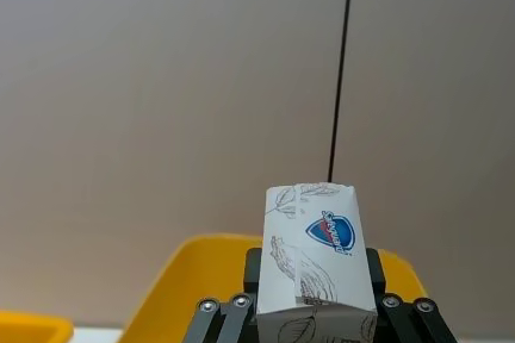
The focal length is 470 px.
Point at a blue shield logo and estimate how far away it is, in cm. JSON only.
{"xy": [333, 232], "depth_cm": 15.4}
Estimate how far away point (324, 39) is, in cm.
41.9
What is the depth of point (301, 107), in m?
0.434
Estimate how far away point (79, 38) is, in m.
0.402
